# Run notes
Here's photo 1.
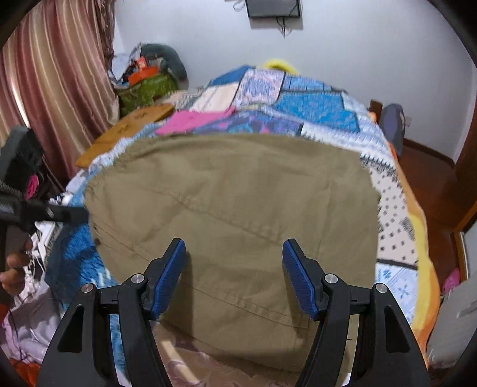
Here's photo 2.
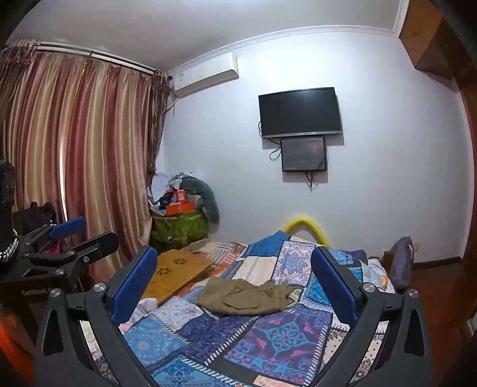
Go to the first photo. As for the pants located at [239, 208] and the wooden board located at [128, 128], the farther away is the wooden board.
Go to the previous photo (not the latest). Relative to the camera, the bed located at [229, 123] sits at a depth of 35 cm.
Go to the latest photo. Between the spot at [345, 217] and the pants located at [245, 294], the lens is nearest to the pants located at [245, 294].
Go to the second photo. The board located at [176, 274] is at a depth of 84 cm.
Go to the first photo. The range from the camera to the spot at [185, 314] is 10 cm.
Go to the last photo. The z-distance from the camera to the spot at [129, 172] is 167 cm.
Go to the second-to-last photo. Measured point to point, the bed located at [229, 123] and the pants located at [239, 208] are 25 cm apart.
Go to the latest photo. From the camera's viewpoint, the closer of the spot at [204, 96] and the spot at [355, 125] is the spot at [355, 125].
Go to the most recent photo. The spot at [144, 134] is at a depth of 190 cm.
